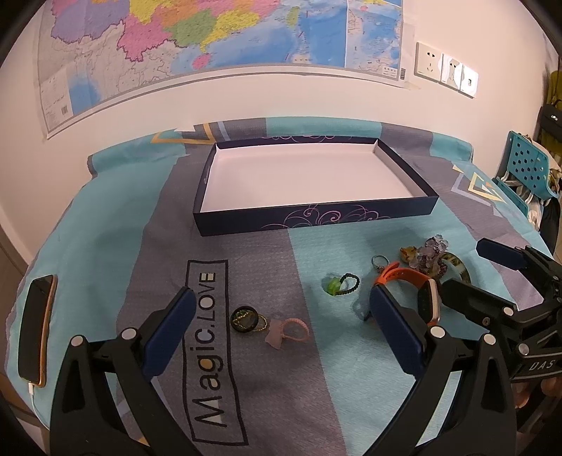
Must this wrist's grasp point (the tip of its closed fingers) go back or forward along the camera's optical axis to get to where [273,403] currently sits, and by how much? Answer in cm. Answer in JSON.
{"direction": "back", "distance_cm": 2.3}

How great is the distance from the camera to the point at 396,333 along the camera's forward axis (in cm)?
7.6

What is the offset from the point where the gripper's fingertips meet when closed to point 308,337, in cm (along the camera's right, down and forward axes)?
(2.0, 4.8, 1.5)

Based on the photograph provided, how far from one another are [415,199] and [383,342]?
16.9 cm

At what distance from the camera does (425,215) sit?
0.802 feet

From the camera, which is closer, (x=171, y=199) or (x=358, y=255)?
(x=358, y=255)

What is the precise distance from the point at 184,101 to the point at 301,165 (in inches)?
10.61

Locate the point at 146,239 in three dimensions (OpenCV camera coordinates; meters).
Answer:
(-0.155, 0.014, 0.212)

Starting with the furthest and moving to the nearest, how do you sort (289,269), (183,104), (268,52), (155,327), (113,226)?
(183,104)
(268,52)
(113,226)
(289,269)
(155,327)

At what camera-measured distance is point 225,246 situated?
21.0 centimetres

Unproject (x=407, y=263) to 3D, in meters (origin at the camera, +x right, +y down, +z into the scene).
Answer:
(0.127, 0.037, 0.190)

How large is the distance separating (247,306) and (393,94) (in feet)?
1.636

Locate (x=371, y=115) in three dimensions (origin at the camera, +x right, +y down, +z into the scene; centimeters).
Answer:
(19.8, -24.5, 40.3)

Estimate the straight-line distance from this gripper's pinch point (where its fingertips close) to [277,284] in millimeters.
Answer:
51

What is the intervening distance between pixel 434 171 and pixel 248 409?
457 millimetres

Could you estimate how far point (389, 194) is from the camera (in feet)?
0.899

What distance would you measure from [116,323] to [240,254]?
0.141 meters

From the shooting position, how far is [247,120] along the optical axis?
381 millimetres

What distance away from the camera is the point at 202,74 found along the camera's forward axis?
0.312 meters

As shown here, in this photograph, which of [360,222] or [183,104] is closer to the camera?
[360,222]

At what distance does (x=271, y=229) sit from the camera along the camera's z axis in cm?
22.6

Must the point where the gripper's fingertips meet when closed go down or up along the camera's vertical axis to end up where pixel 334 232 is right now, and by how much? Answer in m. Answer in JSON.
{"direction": "up", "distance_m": 0.029}

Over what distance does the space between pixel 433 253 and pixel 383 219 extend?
7.7cm

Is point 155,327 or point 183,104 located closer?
point 155,327

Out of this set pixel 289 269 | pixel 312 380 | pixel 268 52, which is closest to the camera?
pixel 312 380

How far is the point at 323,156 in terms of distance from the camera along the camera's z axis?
0.343 meters

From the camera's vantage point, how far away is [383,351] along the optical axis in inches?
5.16
